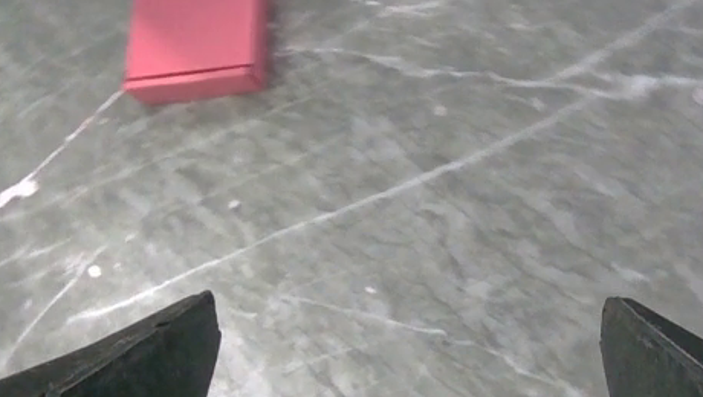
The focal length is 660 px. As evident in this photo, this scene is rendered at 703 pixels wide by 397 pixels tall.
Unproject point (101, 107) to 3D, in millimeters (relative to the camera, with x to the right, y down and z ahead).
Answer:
(-158, -57, 449)

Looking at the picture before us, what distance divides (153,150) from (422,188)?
6.81 inches

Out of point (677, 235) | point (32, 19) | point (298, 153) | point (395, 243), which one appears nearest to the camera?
point (677, 235)

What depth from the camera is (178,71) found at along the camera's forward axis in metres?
0.407

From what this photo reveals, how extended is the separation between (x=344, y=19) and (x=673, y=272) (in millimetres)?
241

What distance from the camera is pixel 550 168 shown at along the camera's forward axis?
1.138 feet

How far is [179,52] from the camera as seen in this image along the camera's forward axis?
410 mm

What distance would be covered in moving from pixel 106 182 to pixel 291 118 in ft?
0.407

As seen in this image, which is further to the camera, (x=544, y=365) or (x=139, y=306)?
(x=139, y=306)

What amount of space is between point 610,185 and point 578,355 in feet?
0.295

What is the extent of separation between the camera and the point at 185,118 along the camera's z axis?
1.401 feet

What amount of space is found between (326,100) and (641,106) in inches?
7.05

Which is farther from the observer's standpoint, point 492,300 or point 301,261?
point 301,261

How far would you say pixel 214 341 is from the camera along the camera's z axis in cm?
15.1

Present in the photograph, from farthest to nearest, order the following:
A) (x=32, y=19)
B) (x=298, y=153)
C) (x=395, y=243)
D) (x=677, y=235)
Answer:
1. (x=32, y=19)
2. (x=298, y=153)
3. (x=395, y=243)
4. (x=677, y=235)

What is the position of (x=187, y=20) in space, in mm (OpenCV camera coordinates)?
(-96, -106, 415)

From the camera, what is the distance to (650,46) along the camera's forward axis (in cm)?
34.8

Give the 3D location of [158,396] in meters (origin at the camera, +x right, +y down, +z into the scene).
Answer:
(-0.033, 0.035, 0.120)

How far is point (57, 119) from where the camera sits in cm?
45.7

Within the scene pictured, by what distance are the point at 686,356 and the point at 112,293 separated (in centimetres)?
36.7

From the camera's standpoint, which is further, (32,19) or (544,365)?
(32,19)

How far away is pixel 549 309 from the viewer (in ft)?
1.073

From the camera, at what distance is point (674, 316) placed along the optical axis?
307 mm
